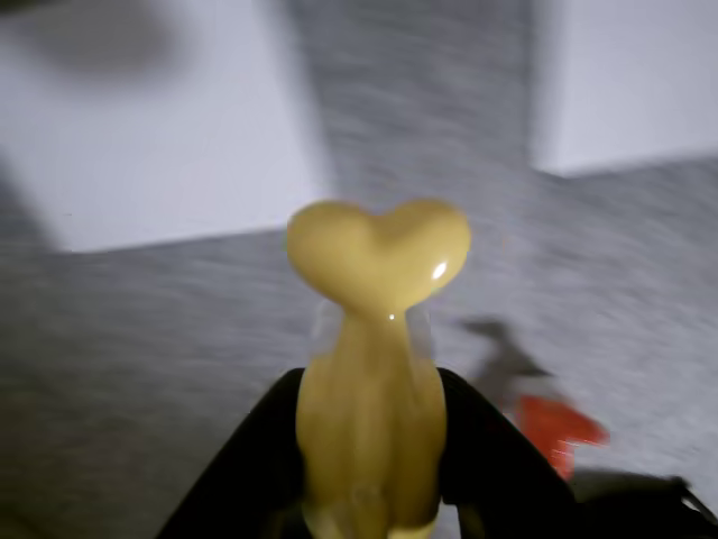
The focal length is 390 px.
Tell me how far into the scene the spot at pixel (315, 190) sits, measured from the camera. about 8.8 in
